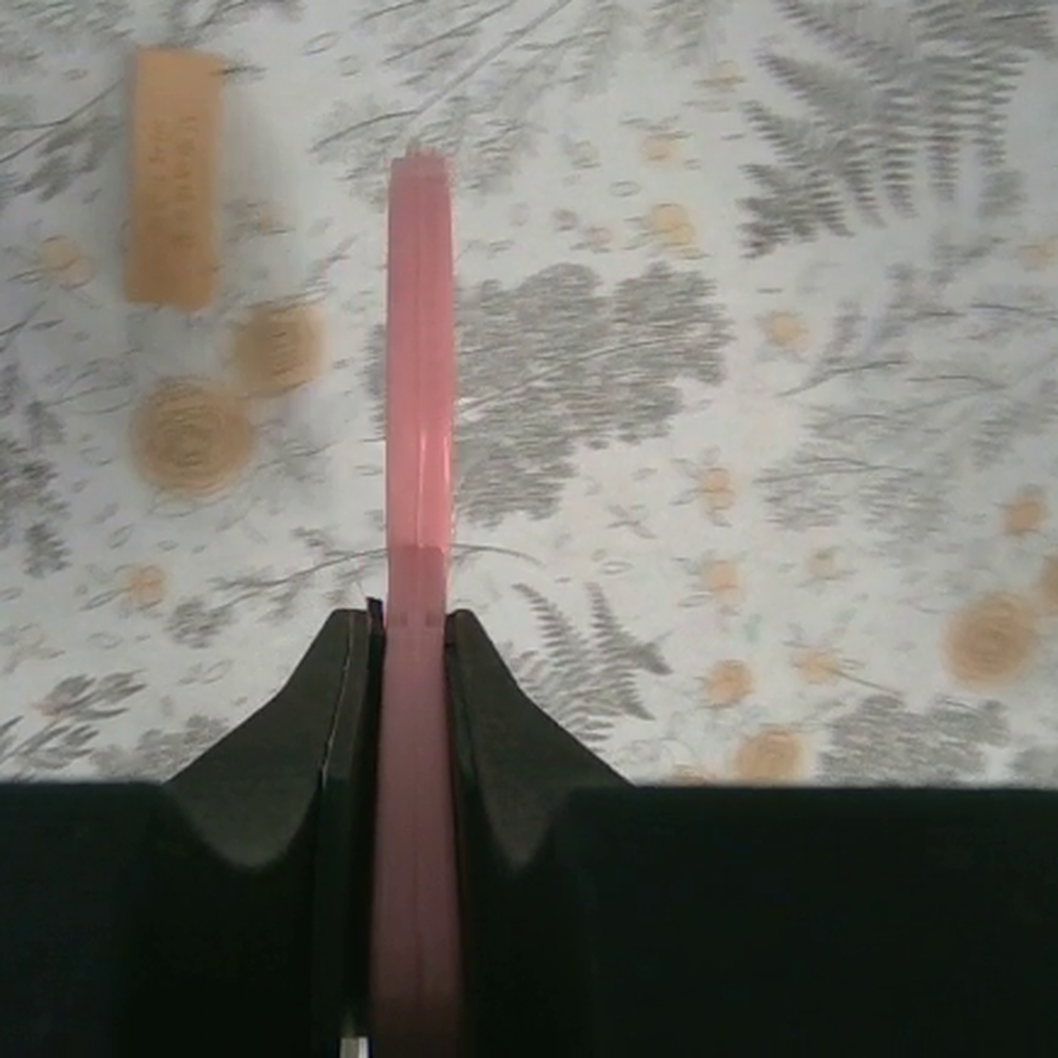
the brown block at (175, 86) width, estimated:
2.5 cm
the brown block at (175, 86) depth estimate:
31.1 cm
